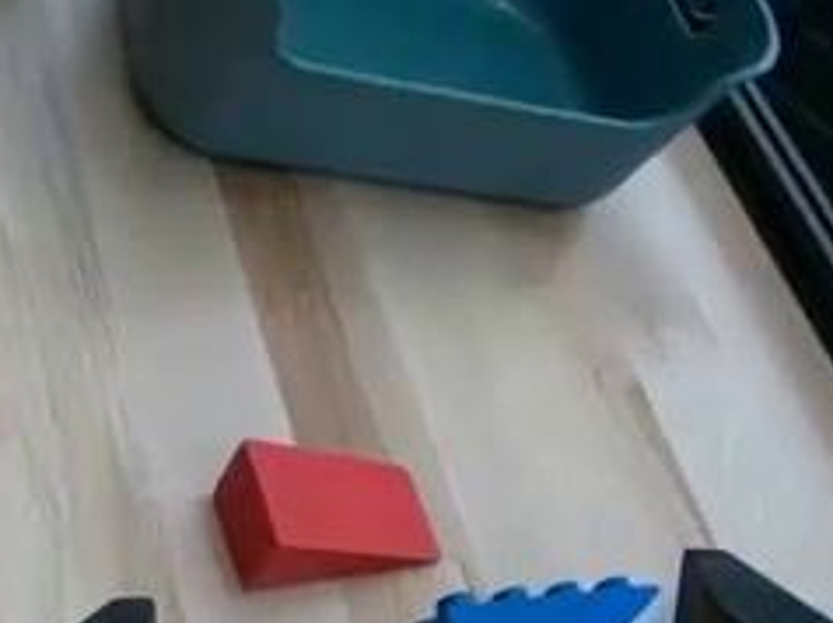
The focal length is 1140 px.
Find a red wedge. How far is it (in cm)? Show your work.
Location: (316, 509)
Edge pixels: (315, 451), (334, 579)
Span in the image = √((334 − 315)² + (579 − 451)²) = 129 px
True span ≈ 3.3 cm
Distance = focal length × true span ÷ span in the image = 1140 × 3.3 ÷ 129 = 29.2 cm
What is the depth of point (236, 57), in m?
0.32
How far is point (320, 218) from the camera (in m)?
0.37
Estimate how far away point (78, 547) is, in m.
0.28
